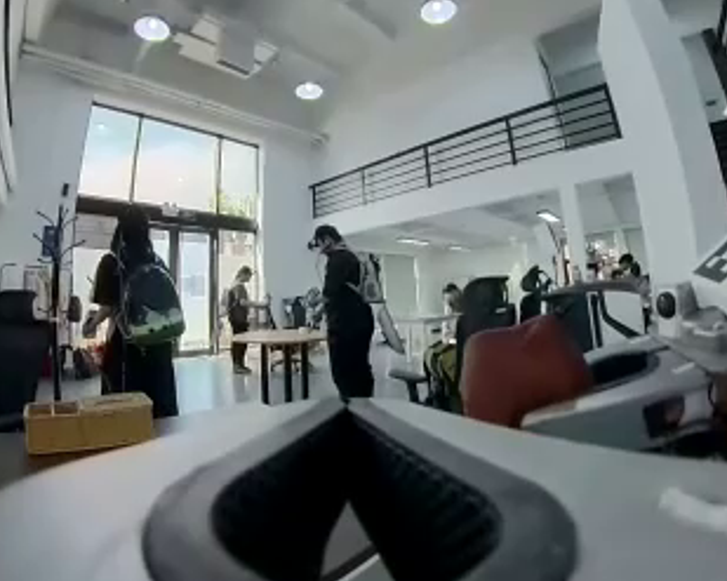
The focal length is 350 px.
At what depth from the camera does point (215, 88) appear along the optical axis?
224.33 inches

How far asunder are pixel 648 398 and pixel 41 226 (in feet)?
20.984

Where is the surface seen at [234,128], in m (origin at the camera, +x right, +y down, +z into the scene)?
(-2.679, -3.300, 6.468)

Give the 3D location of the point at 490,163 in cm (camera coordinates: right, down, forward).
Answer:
(198.7, -189.7, 506.3)

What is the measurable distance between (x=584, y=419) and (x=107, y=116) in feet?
23.752

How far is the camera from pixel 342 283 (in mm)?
2788

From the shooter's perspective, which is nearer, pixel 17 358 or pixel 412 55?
pixel 17 358

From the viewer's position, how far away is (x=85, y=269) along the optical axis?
4.832 meters

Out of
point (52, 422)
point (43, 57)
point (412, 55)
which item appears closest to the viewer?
point (52, 422)

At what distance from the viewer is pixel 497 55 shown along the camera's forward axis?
4626 millimetres

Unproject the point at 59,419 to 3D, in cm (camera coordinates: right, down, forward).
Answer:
(-68.8, 33.5, 66.0)

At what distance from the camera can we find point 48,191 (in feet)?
13.516

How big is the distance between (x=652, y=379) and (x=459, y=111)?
6037mm

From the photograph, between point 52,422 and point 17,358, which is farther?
point 17,358

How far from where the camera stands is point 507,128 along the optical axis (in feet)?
15.567

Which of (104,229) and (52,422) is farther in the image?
(104,229)

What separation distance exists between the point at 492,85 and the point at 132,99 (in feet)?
20.610

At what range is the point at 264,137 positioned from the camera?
22.362ft

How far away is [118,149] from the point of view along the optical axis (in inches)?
198.56

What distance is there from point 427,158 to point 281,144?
3.302m

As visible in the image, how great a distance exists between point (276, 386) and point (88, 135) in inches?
207.58

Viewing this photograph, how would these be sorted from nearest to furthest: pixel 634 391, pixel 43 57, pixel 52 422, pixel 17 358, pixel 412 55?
pixel 634 391 → pixel 52 422 → pixel 17 358 → pixel 43 57 → pixel 412 55

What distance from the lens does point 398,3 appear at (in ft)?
14.884
